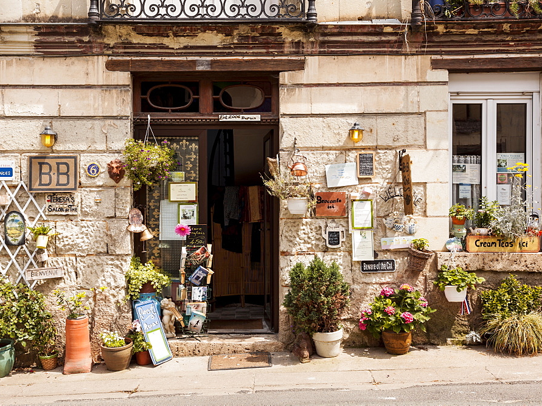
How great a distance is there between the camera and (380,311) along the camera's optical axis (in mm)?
5737

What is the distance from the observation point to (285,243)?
5917 millimetres

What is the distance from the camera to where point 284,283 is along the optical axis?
591 cm

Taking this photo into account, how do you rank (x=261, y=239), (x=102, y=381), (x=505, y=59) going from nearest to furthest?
(x=102, y=381) → (x=505, y=59) → (x=261, y=239)

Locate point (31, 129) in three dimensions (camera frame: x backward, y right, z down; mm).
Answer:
(-5687, -3042, -933)

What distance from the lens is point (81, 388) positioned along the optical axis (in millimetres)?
4931

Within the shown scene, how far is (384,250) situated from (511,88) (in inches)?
110

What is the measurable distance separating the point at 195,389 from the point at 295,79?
393 centimetres

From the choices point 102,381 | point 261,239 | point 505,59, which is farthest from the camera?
point 261,239

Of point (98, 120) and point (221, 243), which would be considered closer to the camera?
point (98, 120)

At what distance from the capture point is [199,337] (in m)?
6.04

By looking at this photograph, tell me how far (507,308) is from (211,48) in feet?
16.4

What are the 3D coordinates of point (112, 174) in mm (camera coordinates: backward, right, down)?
(-5614, -1977, -354)

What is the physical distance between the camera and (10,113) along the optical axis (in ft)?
18.6

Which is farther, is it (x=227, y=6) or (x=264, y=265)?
(x=264, y=265)

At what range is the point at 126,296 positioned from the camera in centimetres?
570

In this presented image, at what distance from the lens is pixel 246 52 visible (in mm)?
5873

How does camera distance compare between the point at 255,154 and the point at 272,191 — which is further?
the point at 255,154

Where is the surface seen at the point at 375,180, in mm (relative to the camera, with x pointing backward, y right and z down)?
(-5972, 1369, -299)

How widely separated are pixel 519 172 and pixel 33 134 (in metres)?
6.38

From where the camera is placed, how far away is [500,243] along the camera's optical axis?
598cm

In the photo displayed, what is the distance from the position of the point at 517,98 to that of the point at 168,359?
5.76 metres

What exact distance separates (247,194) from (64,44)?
12.0 feet
